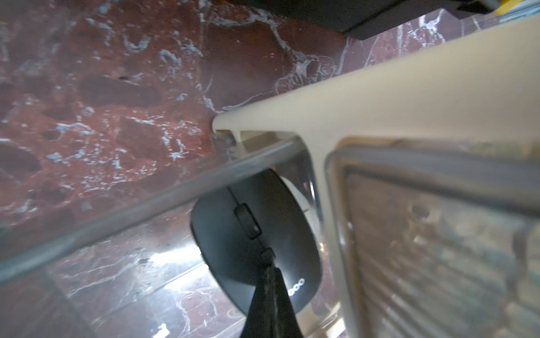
Operator: Checking: how far is pixel (134,54) from my camera right now?
Robot: 0.152m
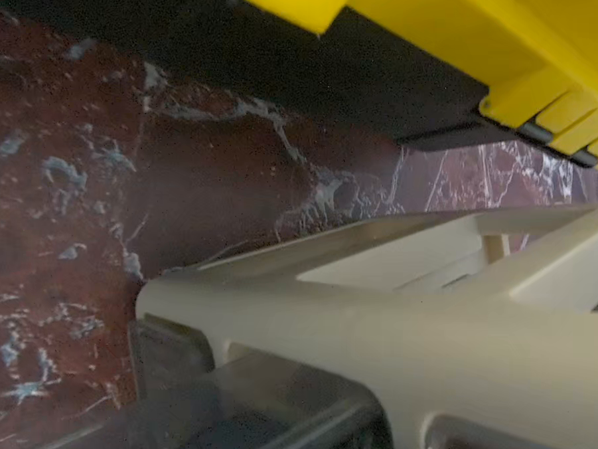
Operator: Checking: how far is pixel (216,147) from my camera right now?
Robot: 0.238m
